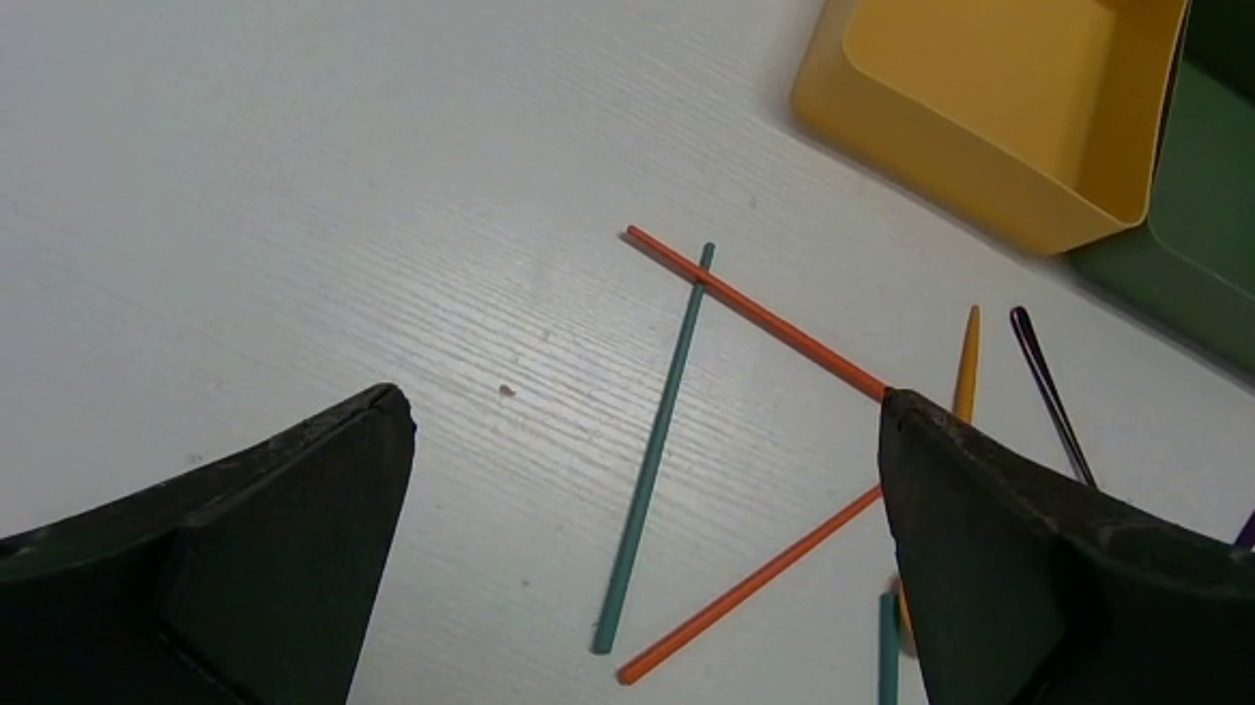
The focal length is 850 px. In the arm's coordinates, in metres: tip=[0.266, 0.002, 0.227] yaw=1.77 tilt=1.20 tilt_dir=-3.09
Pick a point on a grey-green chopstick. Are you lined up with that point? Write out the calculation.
Grey-green chopstick: at (652, 454)
Spot straight below the gripper: (477, 494)
Error right in the picture: about 0.074 m
Error up in the picture: about 0.019 m
Picture right, in the arm's axes = (cos(yaw), sin(yaw)) = (cos(1.77), sin(1.77)) = (-0.198, 0.980)
Picture up, in the arm's axes = (-sin(yaw), cos(yaw)) = (-0.980, -0.198)
Move = error right * picture right + error up * picture up = 0.074 * (-0.198, 0.980) + 0.019 * (-0.980, -0.198) = (-0.033, 0.069) m
Target = tip + move = (0.266, 0.002) + (-0.033, 0.069) = (0.233, 0.071) m
Distance to move = sqrt((-0.033)^2 + 0.069^2) = 0.076 m
Lined up (within 0.02 m)? 0.076 >= 0.02, so no
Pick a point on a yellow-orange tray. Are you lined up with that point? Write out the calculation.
Yellow-orange tray: at (1000, 24)
Spot straight below the gripper: (477, 494)
Error right in the picture: about 0.282 m
Error up in the picture: about 0.279 m
Picture right, in the arm's axes = (cos(yaw), sin(yaw)) = (cos(1.77), sin(1.77)) = (-0.198, 0.980)
Picture up, in the arm's axes = (-sin(yaw), cos(yaw)) = (-0.980, -0.198)
Move = error right * picture right + error up * picture up = 0.282 * (-0.198, 0.980) + 0.279 * (-0.980, -0.198) = (-0.329, 0.221) m
Target = tip + move = (0.266, 0.002) + (-0.329, 0.221) = (-0.063, 0.223) m
Distance to move = sqrt((-0.329)^2 + 0.221^2) = 0.396 m
Lined up (within 0.02 m)? 0.396 >= 0.02, so no
